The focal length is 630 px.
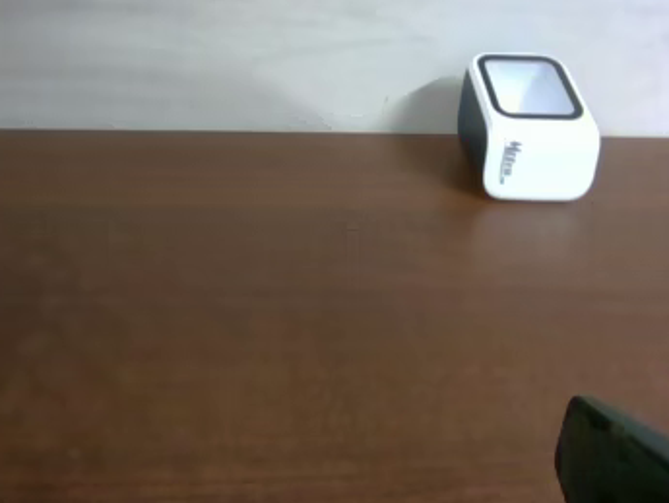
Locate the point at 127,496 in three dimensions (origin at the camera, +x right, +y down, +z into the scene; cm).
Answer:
(-9.2, 10.7, 27.3)

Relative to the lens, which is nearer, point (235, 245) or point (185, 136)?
point (235, 245)

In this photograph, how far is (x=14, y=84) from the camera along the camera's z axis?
568 mm

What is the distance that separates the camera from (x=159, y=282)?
403mm

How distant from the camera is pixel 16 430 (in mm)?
294

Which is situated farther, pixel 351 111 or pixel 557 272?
pixel 351 111

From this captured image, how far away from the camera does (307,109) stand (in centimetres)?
62.2

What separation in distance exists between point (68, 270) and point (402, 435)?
0.238 metres

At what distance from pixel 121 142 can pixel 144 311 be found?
257 mm

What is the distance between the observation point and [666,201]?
56.1 centimetres

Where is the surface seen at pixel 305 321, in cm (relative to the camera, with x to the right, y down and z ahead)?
(-1.9, 4.2, 38.6)

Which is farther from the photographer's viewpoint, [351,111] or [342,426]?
[351,111]

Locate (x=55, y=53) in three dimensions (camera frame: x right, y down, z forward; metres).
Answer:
(-0.264, -0.187, 0.557)

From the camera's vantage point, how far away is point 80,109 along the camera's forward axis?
58.9 centimetres

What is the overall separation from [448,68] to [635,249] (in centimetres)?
24.1

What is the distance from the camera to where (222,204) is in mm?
492

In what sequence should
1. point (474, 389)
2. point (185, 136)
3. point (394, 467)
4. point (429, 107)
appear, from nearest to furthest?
1. point (394, 467)
2. point (474, 389)
3. point (185, 136)
4. point (429, 107)

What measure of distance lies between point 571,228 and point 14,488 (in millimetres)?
420

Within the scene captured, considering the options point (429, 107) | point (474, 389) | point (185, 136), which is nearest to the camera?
point (474, 389)

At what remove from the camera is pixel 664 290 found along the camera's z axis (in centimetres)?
45.0

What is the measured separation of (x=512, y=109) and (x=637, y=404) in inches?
10.20

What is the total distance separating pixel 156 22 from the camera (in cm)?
55.6

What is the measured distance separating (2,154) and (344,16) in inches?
13.32
